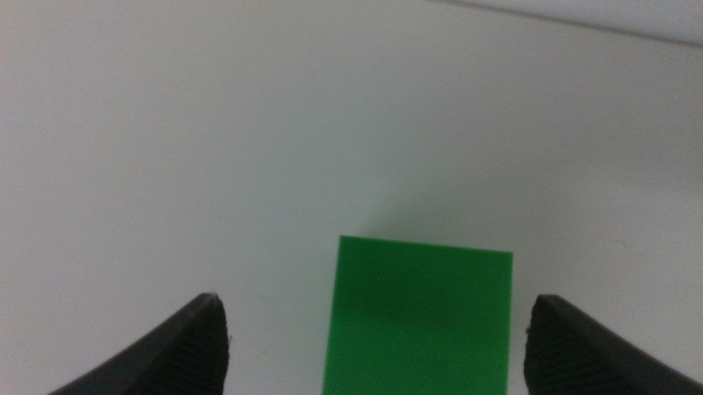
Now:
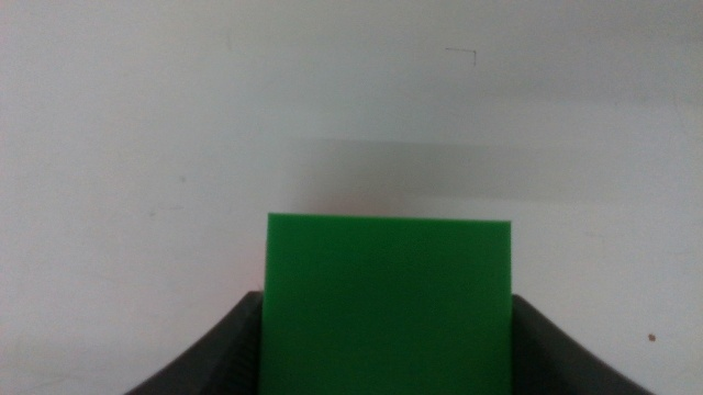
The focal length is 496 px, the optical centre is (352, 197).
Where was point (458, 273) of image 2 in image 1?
moved
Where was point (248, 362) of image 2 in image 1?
on the gripper
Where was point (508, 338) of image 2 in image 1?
on the gripper
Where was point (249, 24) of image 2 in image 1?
out of view
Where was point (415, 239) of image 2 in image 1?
moved
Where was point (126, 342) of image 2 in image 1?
out of view
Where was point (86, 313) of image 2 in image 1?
out of view
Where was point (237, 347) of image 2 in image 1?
on the gripper
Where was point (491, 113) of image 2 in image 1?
out of view
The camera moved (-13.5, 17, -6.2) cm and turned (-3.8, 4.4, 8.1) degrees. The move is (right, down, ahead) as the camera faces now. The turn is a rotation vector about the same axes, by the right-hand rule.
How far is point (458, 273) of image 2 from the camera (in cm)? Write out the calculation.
Match in image 1: it moved, so can't triangulate
Estimated depth ≈ 11.1 cm
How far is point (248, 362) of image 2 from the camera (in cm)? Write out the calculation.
Match in image 1: it moves with the camera, so can't triangulate
Estimated depth ≈ 9.7 cm
